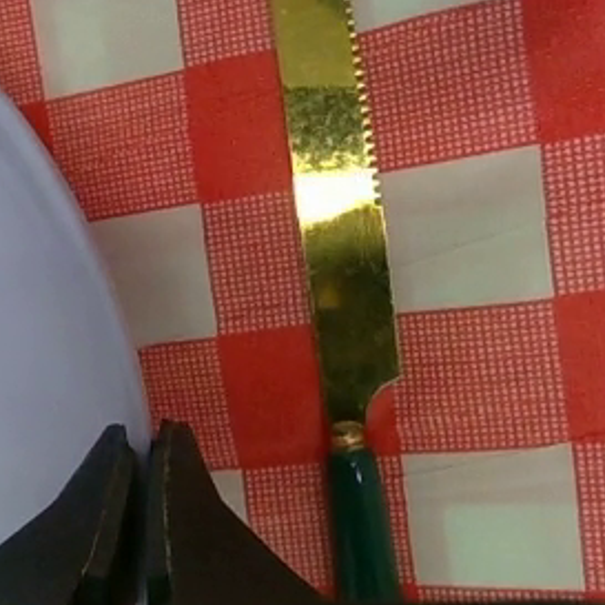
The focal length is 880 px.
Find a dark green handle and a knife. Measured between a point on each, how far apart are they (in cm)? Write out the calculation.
Dark green handle: pixel (366, 572), depth ~ 16.8 cm
Knife: pixel (313, 25), depth ~ 16.3 cm
Difference in the image plane ~ 10.4 cm
Depth difference = 16.8 - 16.3 = 0.5 cm
Straight-line distance = sqrt(difference in the image plane**2 + depth difference**2) = sqrt(10.4**2 + 0.5**2) = 10.4 cm
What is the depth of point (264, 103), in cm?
16.8
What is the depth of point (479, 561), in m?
0.16
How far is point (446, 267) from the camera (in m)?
0.16
